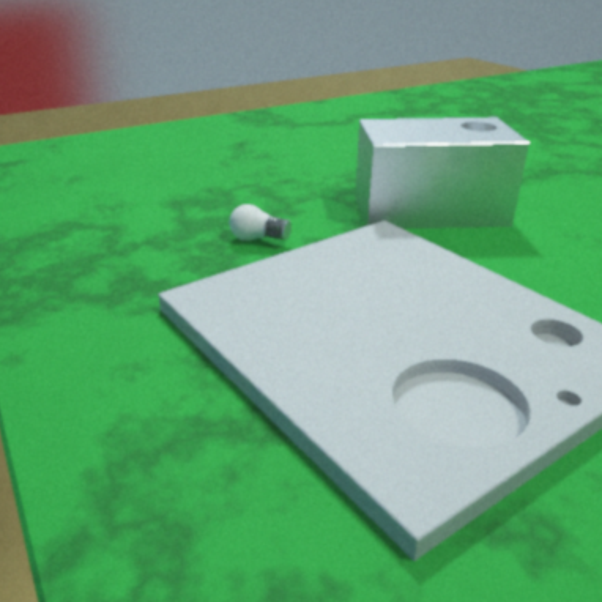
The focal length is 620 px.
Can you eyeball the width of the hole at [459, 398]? 4.7 cm
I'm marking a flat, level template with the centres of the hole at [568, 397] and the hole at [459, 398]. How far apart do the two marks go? 3.8 cm
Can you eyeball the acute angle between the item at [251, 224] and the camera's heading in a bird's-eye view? 67 degrees
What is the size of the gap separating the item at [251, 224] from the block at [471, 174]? 4.8 cm
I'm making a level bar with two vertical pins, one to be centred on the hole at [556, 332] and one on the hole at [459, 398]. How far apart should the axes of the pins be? 6.5 cm
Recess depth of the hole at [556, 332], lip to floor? 0.8 cm
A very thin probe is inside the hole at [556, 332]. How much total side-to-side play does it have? 2.0 cm
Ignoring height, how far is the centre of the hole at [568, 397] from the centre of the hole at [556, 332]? 4.3 cm
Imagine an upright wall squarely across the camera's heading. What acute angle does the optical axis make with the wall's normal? 31 degrees
